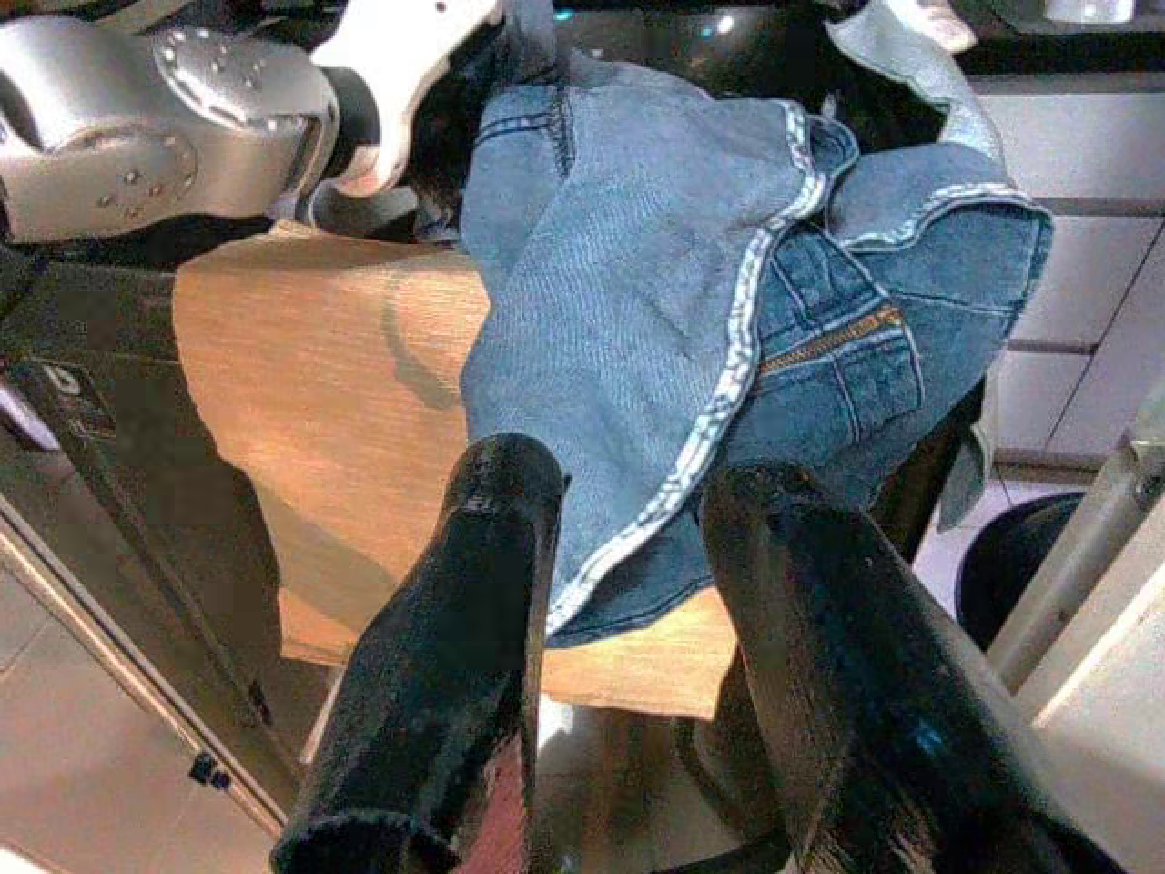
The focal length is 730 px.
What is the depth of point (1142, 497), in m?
0.313
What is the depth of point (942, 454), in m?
0.387
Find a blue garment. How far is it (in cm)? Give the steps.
Pixel: (721, 286)
Edge pixels: (465, 397), (1012, 185)
Size in the image = √((1012 - 465)² + (397 - 185)²) = 587 px
Physical size ≈ 25.4 cm
Depth = focal length × physical size / size in the image = 730 × 25.4 / 587 = 31.6 cm
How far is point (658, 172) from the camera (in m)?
0.303
